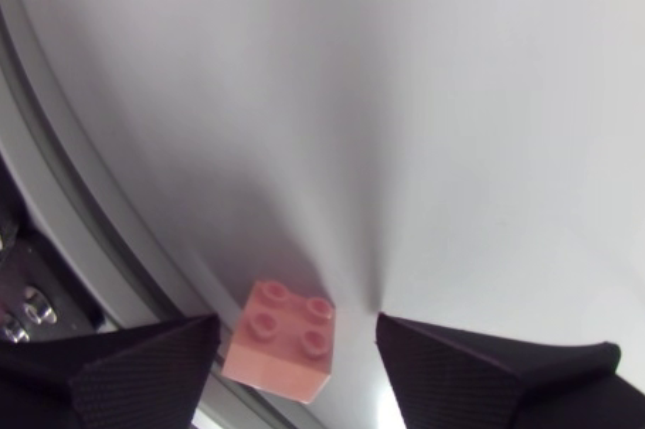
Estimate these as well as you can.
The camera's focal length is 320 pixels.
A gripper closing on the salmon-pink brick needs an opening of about 0.031 metres.
